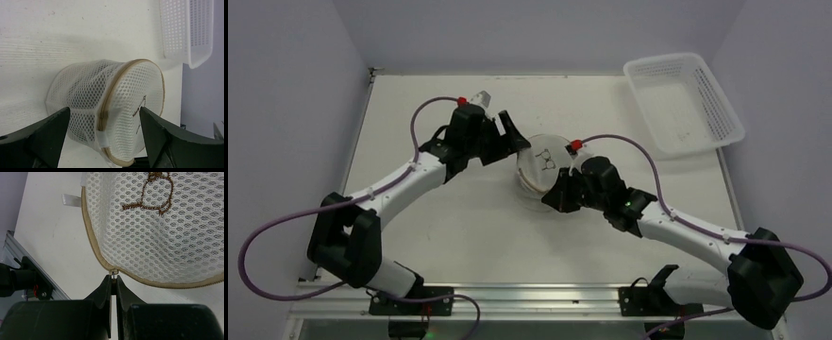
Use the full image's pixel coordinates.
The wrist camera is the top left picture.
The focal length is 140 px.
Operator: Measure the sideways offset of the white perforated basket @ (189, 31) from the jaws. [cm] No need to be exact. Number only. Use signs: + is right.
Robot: +23
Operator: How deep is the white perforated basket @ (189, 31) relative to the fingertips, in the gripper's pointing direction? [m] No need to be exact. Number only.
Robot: 0.29
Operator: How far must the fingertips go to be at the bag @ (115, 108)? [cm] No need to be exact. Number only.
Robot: 1
